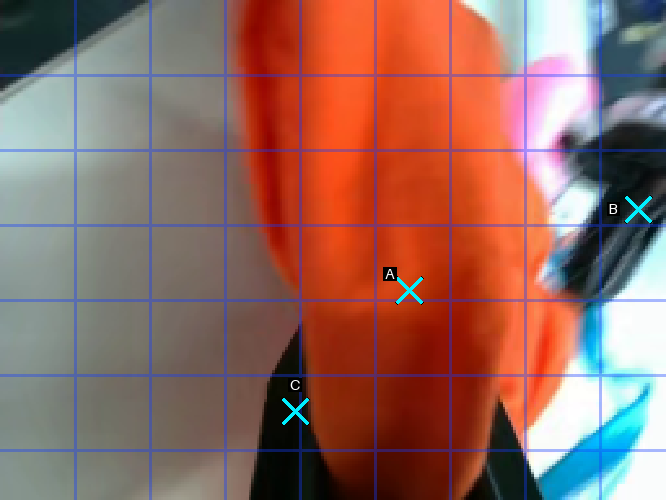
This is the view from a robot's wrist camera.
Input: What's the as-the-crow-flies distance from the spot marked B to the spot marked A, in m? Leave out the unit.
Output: 0.164
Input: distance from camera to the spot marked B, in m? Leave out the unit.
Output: 0.168
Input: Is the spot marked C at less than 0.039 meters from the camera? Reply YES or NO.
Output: NO
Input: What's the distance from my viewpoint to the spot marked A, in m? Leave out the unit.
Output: 0.056
